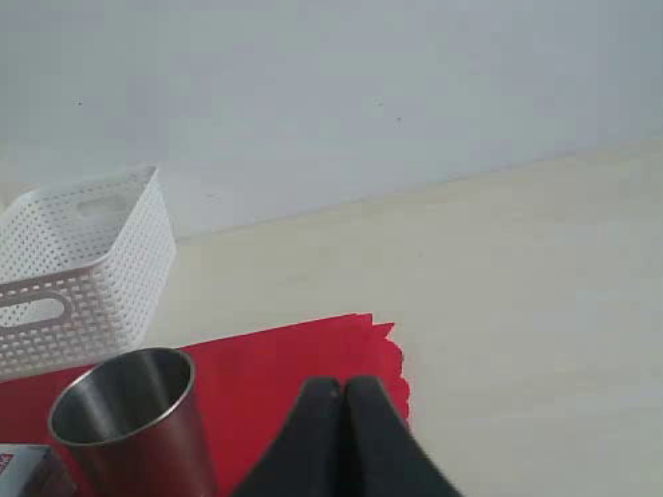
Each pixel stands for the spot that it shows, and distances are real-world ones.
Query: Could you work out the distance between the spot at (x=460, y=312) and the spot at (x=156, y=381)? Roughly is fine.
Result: Somewhere around 22 cm.
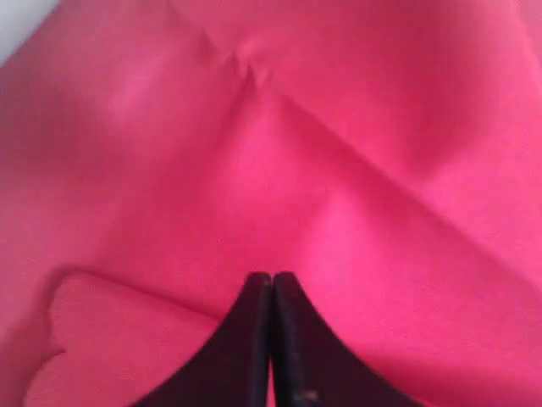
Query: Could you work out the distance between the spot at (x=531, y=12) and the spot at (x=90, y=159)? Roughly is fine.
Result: Somewhere around 21 cm.
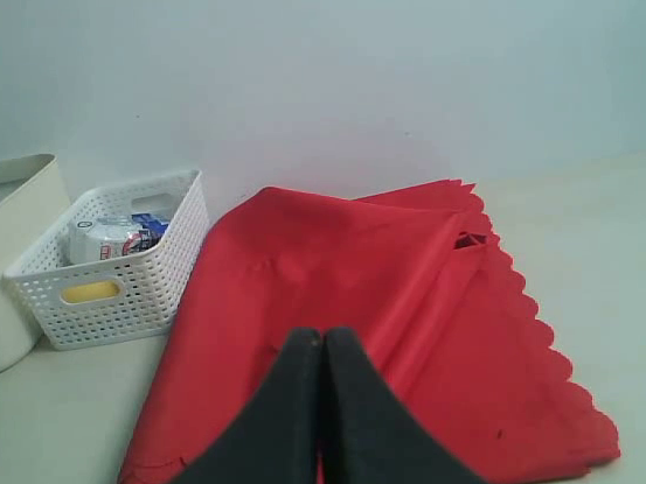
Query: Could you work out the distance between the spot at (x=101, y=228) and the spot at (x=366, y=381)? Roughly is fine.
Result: Somewhere around 55 cm.
